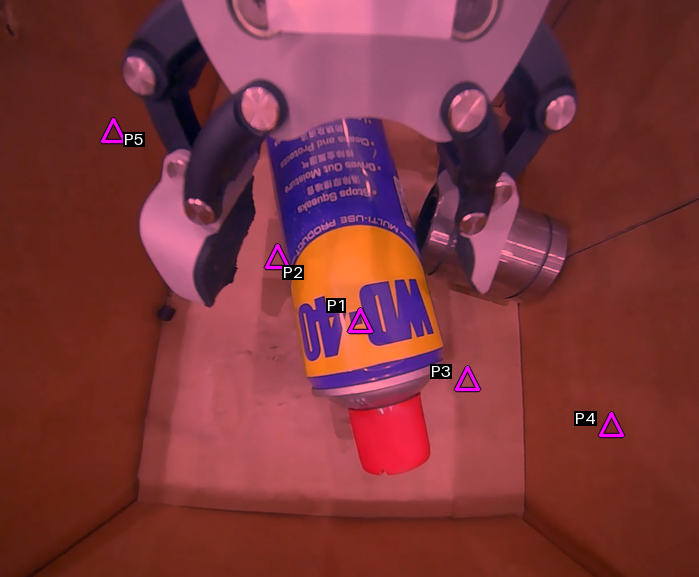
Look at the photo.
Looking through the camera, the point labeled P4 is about 105 mm away.
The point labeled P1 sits 102 mm from the camera.
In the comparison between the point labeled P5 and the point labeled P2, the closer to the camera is the point labeled P5.
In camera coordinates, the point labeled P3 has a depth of 160 mm.
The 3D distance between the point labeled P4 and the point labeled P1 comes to 114 mm.
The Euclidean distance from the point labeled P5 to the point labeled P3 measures 216 mm.
